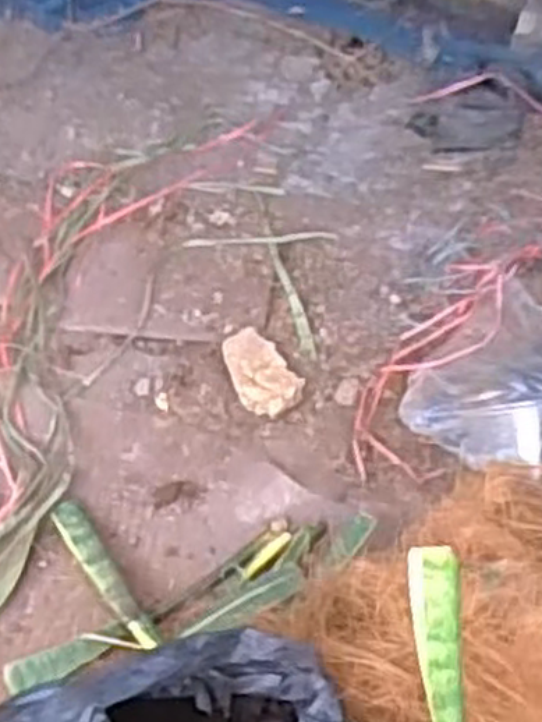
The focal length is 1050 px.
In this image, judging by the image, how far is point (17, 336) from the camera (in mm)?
1051

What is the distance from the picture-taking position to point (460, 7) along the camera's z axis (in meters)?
1.376

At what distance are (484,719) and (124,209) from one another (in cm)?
77.6

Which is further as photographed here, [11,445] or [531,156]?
[531,156]

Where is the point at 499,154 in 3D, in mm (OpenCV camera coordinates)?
(263, -238, 1214)

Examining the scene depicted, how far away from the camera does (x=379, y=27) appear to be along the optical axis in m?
1.390

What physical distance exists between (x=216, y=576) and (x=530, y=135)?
0.672 metres

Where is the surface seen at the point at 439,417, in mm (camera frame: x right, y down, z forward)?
(152, 51, 949)

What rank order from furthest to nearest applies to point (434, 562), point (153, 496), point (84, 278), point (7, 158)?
point (7, 158) → point (84, 278) → point (153, 496) → point (434, 562)

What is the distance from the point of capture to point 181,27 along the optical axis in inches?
55.96

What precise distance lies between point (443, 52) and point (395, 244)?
1.174ft

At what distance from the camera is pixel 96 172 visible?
3.894 ft

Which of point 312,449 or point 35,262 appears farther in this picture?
point 35,262

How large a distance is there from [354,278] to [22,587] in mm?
470

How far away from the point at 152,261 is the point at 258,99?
0.314m

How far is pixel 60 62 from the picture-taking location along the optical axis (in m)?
1.361

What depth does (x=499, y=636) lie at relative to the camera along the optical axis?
23.41 inches

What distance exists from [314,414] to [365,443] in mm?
58

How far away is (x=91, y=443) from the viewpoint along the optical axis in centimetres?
96.0

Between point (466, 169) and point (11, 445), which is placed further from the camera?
point (466, 169)

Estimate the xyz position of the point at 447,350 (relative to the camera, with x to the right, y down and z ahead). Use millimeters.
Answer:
(168, -10, 996)

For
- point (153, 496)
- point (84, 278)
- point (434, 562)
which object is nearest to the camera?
point (434, 562)

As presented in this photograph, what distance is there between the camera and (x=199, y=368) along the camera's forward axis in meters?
1.024
